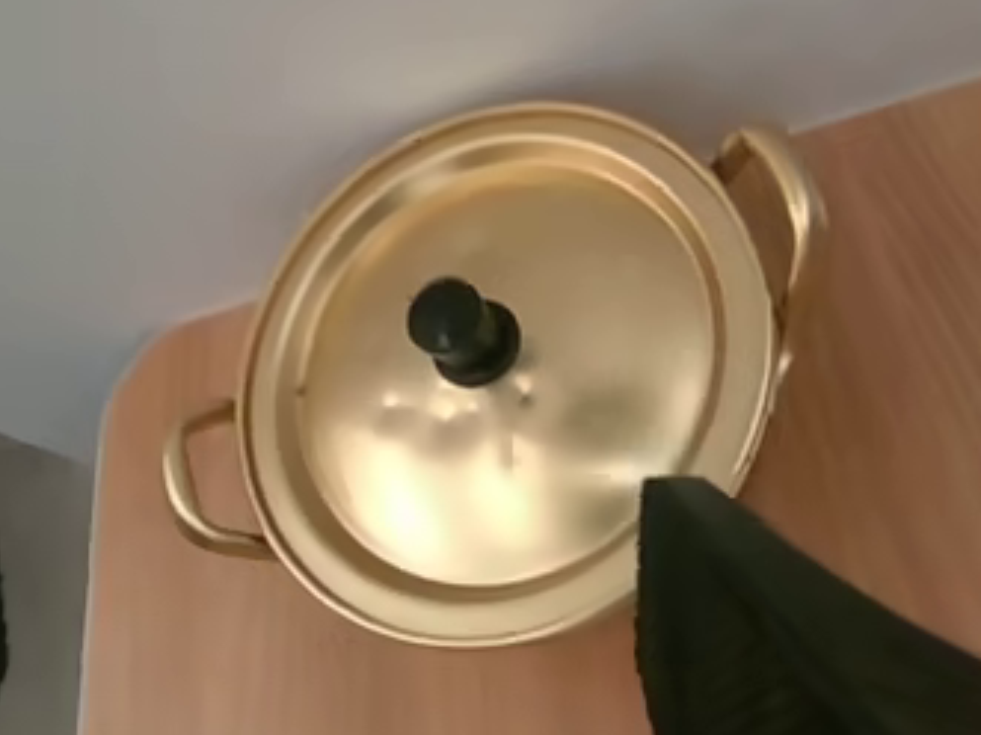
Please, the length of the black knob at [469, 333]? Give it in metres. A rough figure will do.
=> 0.03 metres
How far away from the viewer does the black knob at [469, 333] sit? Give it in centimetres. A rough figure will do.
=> 32 centimetres
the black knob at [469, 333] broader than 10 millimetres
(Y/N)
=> Y
